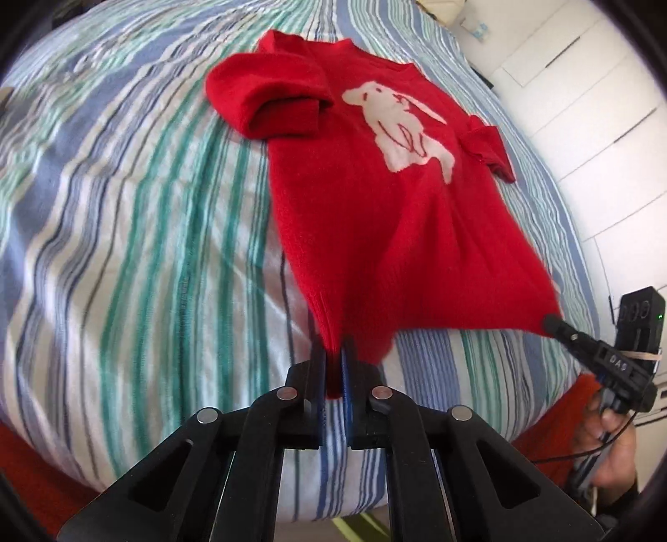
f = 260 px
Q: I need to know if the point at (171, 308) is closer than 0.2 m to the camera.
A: Yes
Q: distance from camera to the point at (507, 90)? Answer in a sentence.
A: In camera coordinates, the point at (507, 90) has a depth of 122.4 cm.
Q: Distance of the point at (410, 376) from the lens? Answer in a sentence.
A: The distance from the camera to the point at (410, 376) is 16.3 cm.
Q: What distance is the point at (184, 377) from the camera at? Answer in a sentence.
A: From the viewpoint of this photo, the point at (184, 377) is 11.0 cm away.
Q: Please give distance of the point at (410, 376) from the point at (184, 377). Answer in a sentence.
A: The estimated distance from the point at (184, 377) to the point at (410, 376) is 14.2 cm.
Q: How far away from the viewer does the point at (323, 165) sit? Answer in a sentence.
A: In camera coordinates, the point at (323, 165) has a depth of 17.6 cm.
